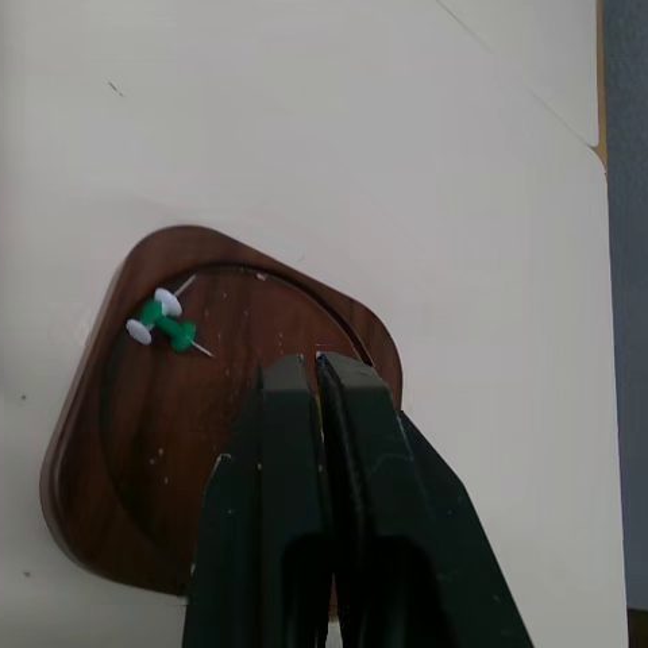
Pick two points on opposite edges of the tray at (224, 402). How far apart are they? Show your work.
Actual size ≈ 9.6 cm
Opposite edges: (134, 584), (291, 269)
Size in the image = √((291 - 134)² + (584 - 269)²) = 352 px
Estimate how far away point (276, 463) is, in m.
0.065
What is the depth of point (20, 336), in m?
0.121
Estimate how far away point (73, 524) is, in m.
0.109
